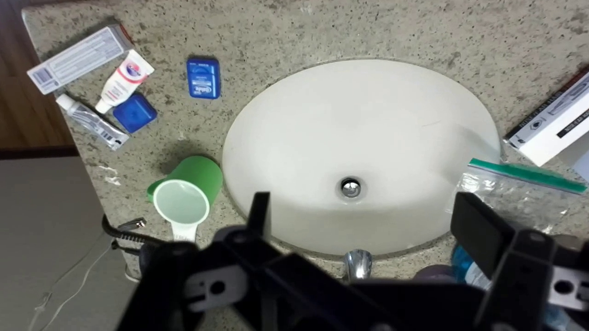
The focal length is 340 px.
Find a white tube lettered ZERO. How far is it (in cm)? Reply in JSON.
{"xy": [134, 70], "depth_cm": 46.0}
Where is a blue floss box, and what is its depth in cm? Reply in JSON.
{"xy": [201, 67], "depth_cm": 43.8}
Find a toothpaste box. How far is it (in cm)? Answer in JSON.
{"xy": [107, 42], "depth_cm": 42.1}
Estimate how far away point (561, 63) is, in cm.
41.5
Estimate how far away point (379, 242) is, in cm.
58.6
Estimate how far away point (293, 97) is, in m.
0.470
